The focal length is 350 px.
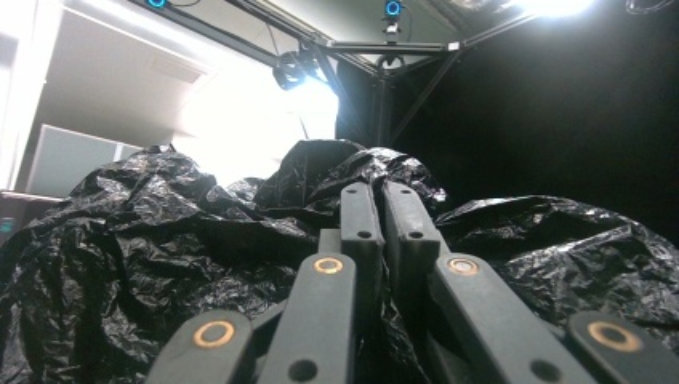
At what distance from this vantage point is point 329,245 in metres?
0.089

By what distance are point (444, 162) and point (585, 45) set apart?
24.79 inches

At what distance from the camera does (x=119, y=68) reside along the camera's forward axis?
6.493 ft

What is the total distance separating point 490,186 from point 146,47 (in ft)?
6.078

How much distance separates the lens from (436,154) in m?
1.547

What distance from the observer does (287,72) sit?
1846 millimetres

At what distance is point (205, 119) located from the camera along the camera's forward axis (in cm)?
260.0

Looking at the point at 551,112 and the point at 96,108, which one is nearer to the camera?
the point at 551,112

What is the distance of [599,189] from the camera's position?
40.51 inches

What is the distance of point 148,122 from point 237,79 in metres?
0.992

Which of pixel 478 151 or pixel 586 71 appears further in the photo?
pixel 478 151

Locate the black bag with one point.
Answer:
(160, 240)

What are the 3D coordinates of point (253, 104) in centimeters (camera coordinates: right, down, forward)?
(-59.9, -60.4, 240.1)

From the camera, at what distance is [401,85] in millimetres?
1715

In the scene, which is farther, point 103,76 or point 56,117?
point 56,117

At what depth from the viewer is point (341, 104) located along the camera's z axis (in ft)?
5.636

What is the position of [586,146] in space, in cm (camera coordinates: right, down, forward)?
(75.6, -14.0, 105.8)

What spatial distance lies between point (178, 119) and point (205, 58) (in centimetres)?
89.3
